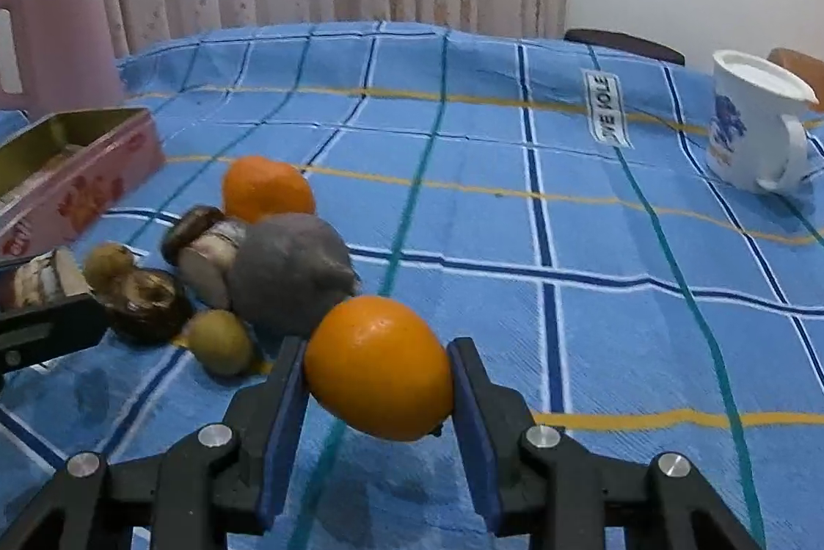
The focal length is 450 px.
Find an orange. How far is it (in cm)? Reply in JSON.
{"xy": [375, 362], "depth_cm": 10.0}
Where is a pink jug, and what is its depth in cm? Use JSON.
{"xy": [57, 10], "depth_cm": 38.6}
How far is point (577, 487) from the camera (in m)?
0.061
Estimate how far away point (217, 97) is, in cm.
46.0
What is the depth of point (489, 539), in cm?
10.9
